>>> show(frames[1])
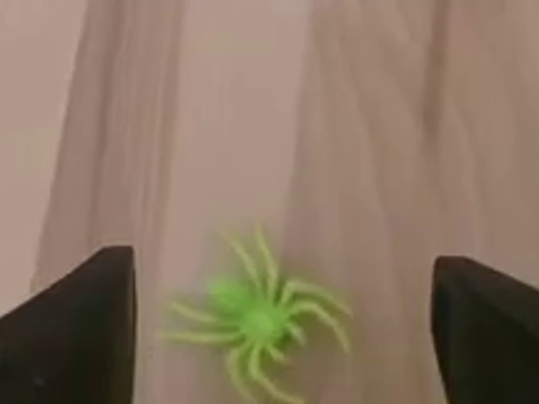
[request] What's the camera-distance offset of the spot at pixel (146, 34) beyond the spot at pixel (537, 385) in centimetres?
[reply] Just about 7.6 cm.
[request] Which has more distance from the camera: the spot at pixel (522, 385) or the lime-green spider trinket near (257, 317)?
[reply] Looks like the lime-green spider trinket near (257, 317).
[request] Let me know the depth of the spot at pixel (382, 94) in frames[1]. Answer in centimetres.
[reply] The camera is 14.5 cm from the spot at pixel (382, 94) in frames[1].
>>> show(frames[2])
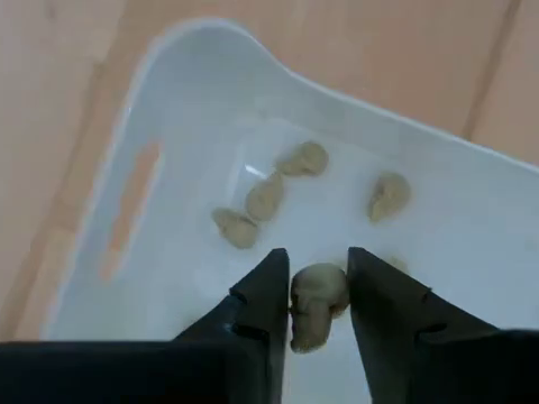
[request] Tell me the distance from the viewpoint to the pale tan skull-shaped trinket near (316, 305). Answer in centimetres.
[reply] Looks like 8.9 cm.
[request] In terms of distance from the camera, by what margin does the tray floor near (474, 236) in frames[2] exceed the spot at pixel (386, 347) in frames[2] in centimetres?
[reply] 11.2 cm more distance.
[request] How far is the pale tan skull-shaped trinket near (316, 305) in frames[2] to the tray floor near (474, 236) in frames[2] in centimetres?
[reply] The distance is about 12.8 cm.
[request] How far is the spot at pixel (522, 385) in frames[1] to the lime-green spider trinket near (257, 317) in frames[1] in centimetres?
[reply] Around 6.3 cm.
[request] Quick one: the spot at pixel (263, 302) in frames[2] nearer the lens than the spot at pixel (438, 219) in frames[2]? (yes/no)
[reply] yes
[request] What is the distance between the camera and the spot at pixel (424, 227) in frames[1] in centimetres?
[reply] 13.9 cm.
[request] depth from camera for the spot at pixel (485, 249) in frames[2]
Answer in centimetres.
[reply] Close to 17.9 cm.
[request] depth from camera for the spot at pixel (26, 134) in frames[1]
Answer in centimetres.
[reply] The depth is 15.1 cm.
